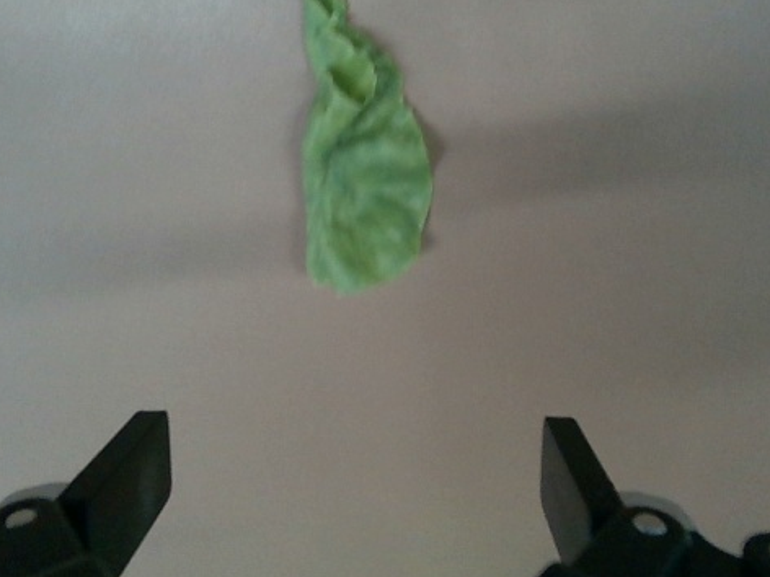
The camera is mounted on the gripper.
I need to know whether the dark green lettuce is less than 0.1 m from the hand's fingertips. Answer yes or no.
no
